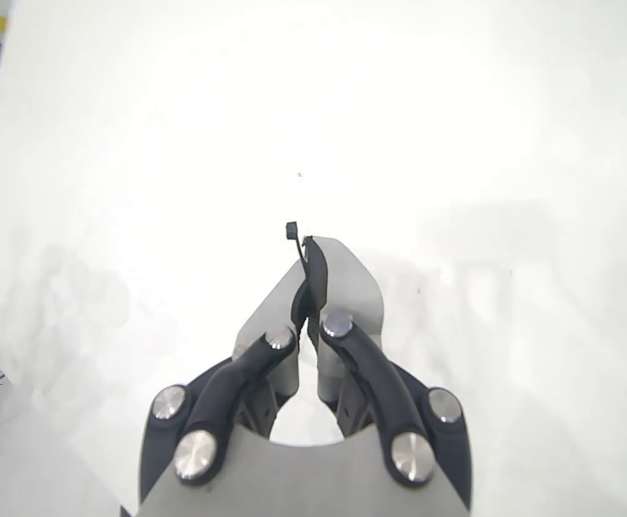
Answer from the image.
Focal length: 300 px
1. distance from camera to pixel column 379, row 183?
19.0 cm.
2. depth from camera for pixel column 322, row 99
20.8 cm.
3. depth check: pixel column 105, row 171 beyond pixel column 168, row 424?
Yes.
4. From where this photo was taken, how far away is pixel column 426, row 292?
18.0 cm.
5. Estimate how far pixel column 510, row 56 lies from pixel column 168, row 424 in the physical scene.
23.2 cm.
6. What depth would a depth sensor at the camera report for pixel column 69, row 308?
32.8 cm.
